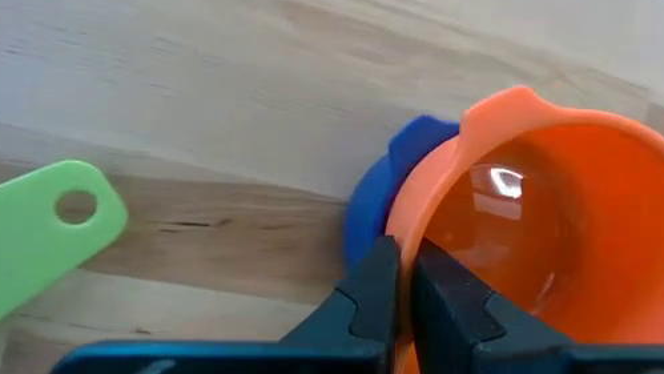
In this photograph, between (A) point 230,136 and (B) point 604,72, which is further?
(B) point 604,72

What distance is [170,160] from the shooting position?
0.162 meters

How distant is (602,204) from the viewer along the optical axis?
12.6 cm

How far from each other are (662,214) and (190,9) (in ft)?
0.549

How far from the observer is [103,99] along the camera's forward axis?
156 millimetres

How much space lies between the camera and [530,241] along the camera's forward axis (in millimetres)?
140

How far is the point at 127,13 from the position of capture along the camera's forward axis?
155 mm

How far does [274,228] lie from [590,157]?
0.113 meters

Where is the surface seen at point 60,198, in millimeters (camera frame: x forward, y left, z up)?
(136, 82, -4)

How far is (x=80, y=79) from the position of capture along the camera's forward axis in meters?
0.154

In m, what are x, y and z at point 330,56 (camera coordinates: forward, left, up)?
(0.171, 0.000, 0.052)

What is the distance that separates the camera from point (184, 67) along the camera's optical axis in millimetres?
160

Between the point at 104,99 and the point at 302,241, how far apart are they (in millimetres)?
87

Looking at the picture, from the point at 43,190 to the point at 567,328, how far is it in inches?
6.54

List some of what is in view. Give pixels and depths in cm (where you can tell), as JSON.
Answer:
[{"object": "dark blue cup", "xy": [383, 192]}, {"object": "orange measuring cup", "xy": [563, 232], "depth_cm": 13.9}]

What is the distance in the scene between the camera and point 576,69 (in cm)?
19.6

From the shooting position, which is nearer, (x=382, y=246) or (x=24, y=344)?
(x=382, y=246)

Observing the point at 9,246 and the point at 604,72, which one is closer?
the point at 9,246
